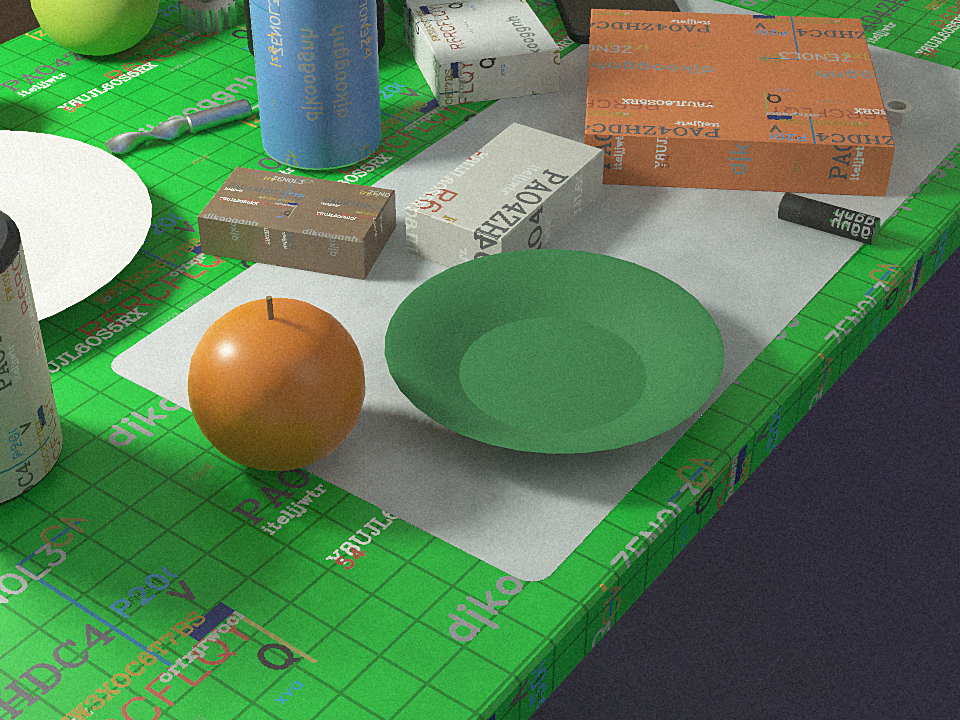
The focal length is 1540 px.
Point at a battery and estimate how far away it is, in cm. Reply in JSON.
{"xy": [829, 218], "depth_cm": 78.3}
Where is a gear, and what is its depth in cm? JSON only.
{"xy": [208, 15], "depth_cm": 96.6}
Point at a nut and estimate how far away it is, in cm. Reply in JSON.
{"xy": [898, 111], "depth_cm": 87.9}
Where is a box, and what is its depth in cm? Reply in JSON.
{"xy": [480, 49], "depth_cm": 89.4}
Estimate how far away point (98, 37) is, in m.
0.92
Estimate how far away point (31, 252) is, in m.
0.77
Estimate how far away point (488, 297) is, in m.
0.73
